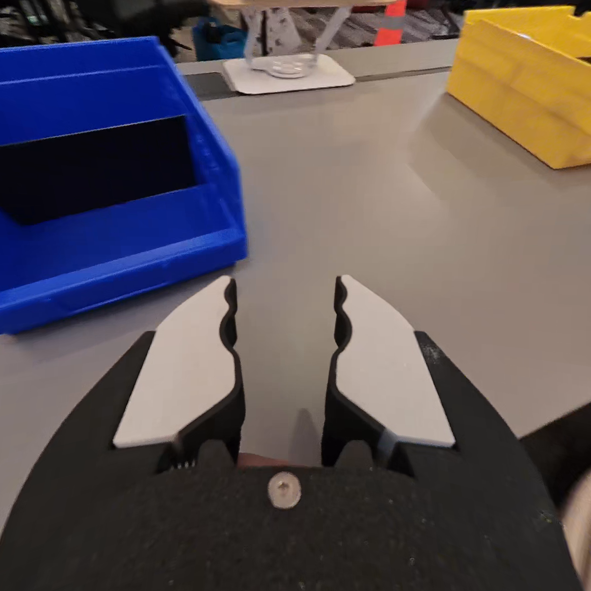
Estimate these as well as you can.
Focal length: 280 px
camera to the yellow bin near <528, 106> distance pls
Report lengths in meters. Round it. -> 0.39m
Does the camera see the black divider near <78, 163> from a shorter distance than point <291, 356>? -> nope
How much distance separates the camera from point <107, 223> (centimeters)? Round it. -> 28cm
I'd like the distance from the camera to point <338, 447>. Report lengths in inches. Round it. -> 7in
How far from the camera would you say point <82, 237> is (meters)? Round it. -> 0.27m
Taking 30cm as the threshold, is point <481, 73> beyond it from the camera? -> yep
